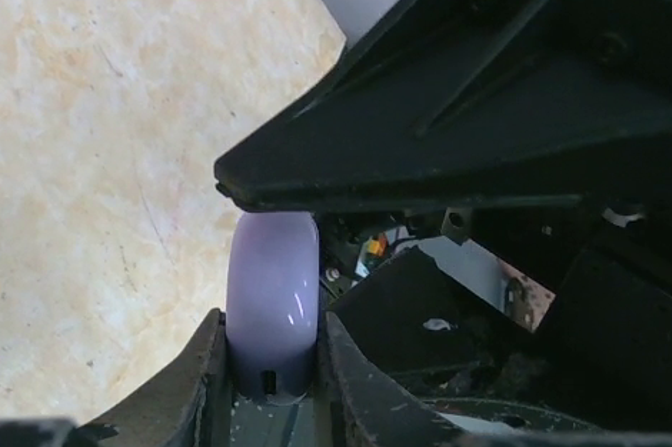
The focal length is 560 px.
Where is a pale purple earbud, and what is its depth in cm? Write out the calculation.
Position in the image: (272, 282)
Edge pixels: (226, 308), (318, 308)
Apparent span = 318 - 226 = 92 px
Physical span ≈ 1.9 cm
Depth = focal length × physical span / apparent span = 560 × 1.9 / 92 = 11.6 cm
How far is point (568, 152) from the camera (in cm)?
9.2
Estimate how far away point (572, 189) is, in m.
0.097
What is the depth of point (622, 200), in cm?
9.8
